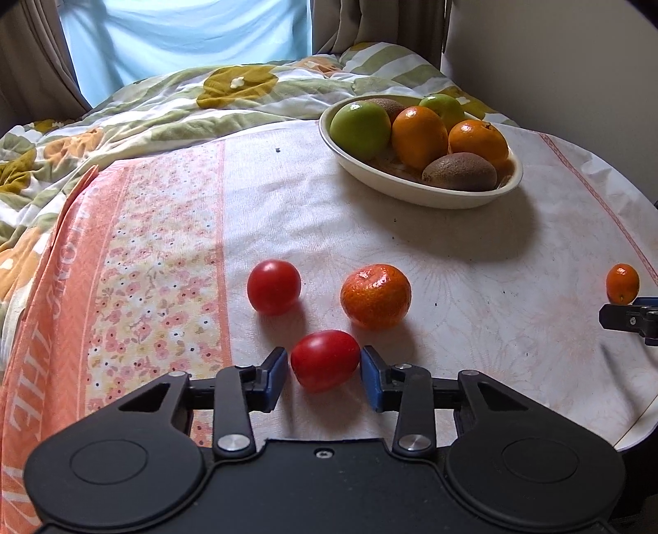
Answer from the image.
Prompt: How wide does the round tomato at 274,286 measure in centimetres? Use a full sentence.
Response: The round tomato at 274,286 measures 3.2 centimeters across.

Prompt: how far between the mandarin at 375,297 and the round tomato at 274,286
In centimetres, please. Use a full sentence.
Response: The 3D distance between the mandarin at 375,297 and the round tomato at 274,286 comes to 5.7 centimeters.

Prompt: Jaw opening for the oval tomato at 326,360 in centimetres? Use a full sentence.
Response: The real width of the oval tomato at 326,360 is roughly 3.5 centimeters.

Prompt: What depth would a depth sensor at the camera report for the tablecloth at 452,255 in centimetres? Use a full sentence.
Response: Measured from the camera, the tablecloth at 452,255 is 21.4 centimeters away.

